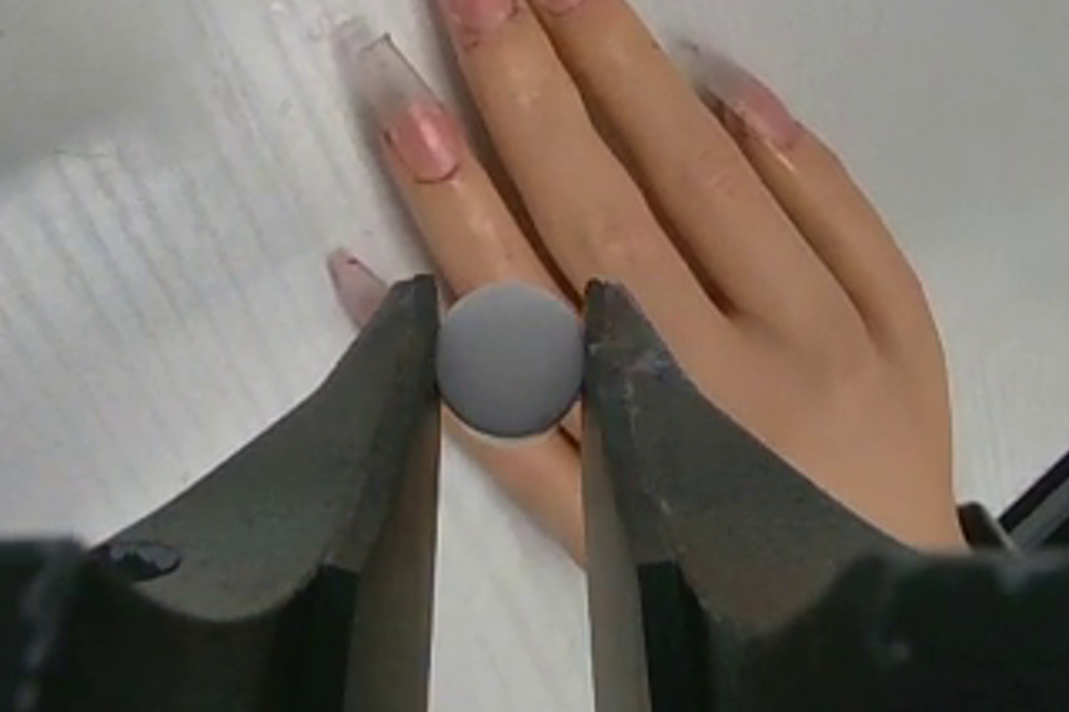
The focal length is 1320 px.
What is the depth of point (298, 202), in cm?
19.9
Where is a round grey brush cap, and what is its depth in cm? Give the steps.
Position in the image: (509, 339)
Endpoints: (509, 285), (509, 436)
Apparent size = 436 − 285 = 151 px
Actual size ≈ 1.5 cm
Depth = focal length × actual size / apparent size = 1320 × 1.5 / 151 = 13.1 cm
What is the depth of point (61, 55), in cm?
17.3
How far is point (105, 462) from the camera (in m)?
0.193
